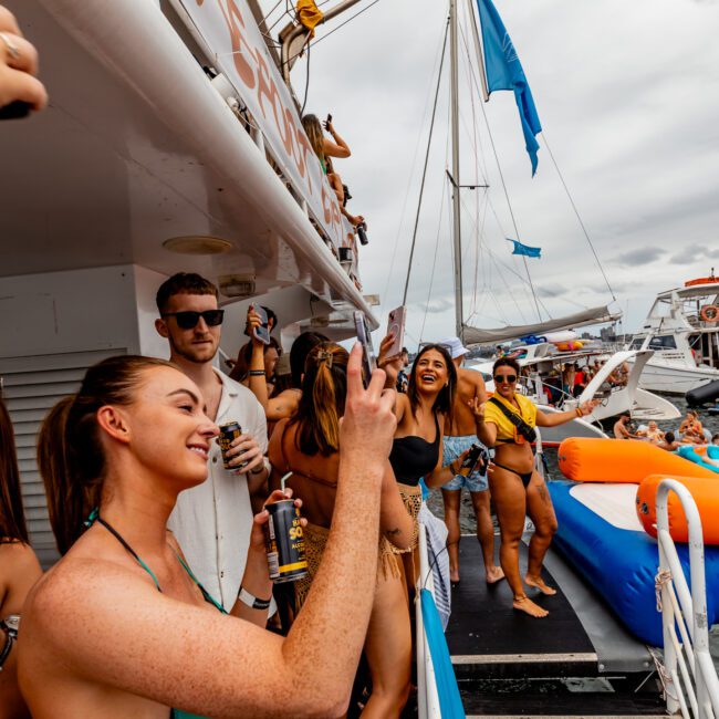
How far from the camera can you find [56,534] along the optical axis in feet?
4.70

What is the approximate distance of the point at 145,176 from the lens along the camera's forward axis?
5.62ft

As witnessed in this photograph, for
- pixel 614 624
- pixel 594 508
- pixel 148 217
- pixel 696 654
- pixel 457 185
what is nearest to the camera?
pixel 148 217

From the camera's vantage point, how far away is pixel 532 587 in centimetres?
448

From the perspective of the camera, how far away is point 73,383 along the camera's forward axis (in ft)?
9.67

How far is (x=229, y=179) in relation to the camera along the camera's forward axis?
1719mm

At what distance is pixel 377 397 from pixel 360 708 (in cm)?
242

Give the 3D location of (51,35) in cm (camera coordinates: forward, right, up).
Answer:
(98, -62, 65)

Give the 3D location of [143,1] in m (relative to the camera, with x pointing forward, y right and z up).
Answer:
(1.03, -0.45, 0.75)

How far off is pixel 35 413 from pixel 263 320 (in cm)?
148

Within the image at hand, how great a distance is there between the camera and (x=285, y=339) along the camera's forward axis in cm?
734

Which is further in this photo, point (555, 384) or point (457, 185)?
point (555, 384)

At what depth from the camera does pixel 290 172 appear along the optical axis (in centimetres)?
268

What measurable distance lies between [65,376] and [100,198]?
1482 mm

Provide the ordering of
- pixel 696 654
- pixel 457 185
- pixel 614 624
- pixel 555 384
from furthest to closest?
1. pixel 555 384
2. pixel 457 185
3. pixel 614 624
4. pixel 696 654

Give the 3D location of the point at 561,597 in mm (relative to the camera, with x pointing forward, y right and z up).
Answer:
(4348, 1790, -2114)

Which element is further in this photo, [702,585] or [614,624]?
[614,624]

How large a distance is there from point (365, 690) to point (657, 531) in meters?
2.21

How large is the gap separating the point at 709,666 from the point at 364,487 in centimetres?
274

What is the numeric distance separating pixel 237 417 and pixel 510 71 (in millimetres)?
11756

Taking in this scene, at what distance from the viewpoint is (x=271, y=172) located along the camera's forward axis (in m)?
1.94

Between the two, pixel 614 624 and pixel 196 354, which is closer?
pixel 196 354

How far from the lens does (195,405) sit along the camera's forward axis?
1.31 metres
